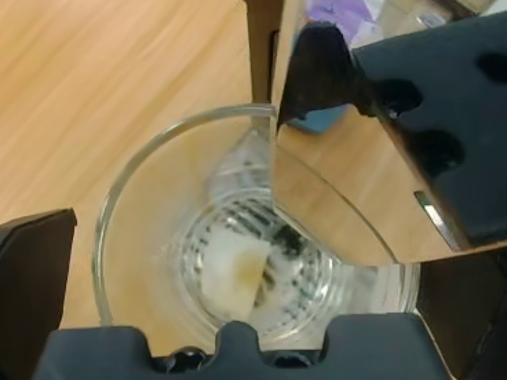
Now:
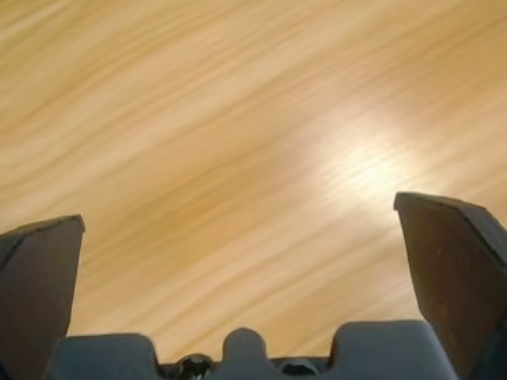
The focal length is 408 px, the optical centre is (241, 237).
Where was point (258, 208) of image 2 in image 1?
out of view
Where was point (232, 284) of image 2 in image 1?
out of view
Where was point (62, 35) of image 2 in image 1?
out of view
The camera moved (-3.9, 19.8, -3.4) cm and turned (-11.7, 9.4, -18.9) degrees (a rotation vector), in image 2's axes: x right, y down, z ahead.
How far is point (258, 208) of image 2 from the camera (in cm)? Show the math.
Match in image 1: out of view, so can't triangulate
Depth by eye ≈ 25.4 cm
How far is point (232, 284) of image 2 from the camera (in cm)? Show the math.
Match in image 1: out of view, so can't triangulate
Depth by eye ≈ 25.8 cm
